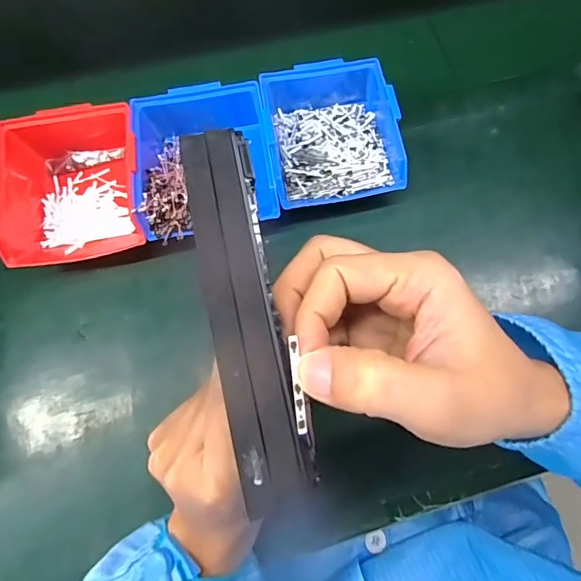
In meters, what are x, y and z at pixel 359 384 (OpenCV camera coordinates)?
(0.026, 0.031, 0.162)

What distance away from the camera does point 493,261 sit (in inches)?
16.48

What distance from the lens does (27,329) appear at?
45.6cm

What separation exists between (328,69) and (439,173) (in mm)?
155

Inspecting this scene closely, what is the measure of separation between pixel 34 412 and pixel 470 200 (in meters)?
0.439

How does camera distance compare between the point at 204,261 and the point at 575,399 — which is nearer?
the point at 204,261

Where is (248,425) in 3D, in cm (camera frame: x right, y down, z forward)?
(-1.3, 4.8, 18.3)

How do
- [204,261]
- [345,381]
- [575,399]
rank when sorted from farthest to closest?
[575,399] > [204,261] > [345,381]

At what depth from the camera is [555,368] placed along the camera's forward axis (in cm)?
21.9

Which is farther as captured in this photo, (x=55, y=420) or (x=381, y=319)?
(x=55, y=420)

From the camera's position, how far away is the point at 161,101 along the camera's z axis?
0.429 meters

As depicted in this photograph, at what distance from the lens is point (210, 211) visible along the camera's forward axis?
7.46 inches

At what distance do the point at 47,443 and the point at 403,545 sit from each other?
1.047ft

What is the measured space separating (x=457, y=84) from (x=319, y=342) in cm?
42.6

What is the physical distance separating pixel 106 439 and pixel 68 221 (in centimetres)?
20.5

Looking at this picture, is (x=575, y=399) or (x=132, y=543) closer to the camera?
(x=575, y=399)

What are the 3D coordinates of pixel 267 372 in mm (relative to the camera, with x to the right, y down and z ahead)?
(-7, 30, 186)

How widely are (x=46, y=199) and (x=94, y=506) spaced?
282 millimetres

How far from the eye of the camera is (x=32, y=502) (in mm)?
430

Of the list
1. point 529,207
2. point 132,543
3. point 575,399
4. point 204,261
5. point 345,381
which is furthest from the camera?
point 529,207

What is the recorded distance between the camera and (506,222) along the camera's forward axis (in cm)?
41.8

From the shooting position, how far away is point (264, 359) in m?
0.186

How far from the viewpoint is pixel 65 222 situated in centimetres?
47.0
